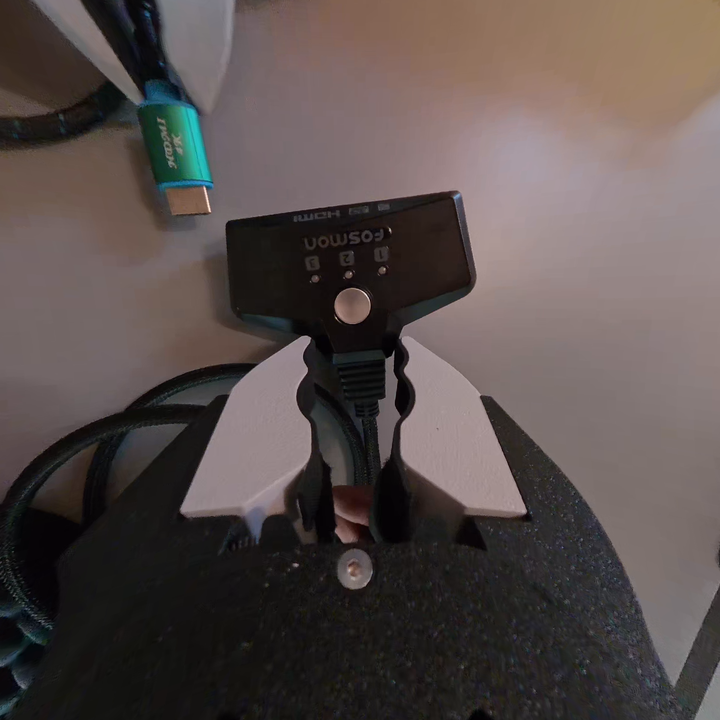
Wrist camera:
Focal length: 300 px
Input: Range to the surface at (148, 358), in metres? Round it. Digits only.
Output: 0.13
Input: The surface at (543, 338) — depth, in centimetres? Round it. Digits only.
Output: 18
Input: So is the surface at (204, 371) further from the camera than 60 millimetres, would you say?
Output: Yes.
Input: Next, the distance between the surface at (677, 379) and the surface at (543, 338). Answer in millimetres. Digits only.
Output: 118
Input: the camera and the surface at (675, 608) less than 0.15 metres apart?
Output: No.
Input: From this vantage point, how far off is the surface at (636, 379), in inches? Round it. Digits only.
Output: 8
